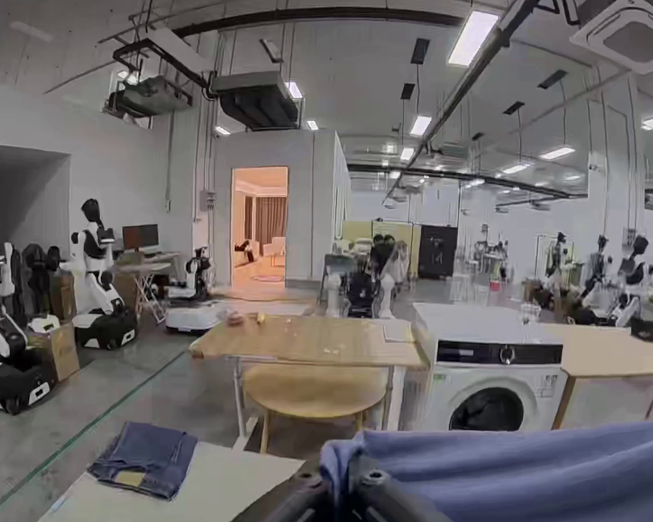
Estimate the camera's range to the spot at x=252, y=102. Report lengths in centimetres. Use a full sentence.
The depth of the spot at x=252, y=102 is 472.6 centimetres.
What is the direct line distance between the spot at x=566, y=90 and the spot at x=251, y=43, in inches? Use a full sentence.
The actual distance between the spot at x=566, y=90 and the spot at x=251, y=43 is close to 281.8 inches.
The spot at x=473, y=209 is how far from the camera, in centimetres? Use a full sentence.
Looking through the camera, the spot at x=473, y=209 is about 771.2 centimetres away.
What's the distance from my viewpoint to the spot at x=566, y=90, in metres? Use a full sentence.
The distance between the lens and the spot at x=566, y=90 is 5.800 metres.
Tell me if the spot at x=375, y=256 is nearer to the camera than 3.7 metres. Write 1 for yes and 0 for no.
0
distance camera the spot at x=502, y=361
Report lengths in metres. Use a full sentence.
The camera sees the spot at x=502, y=361 at a depth of 1.085 metres.
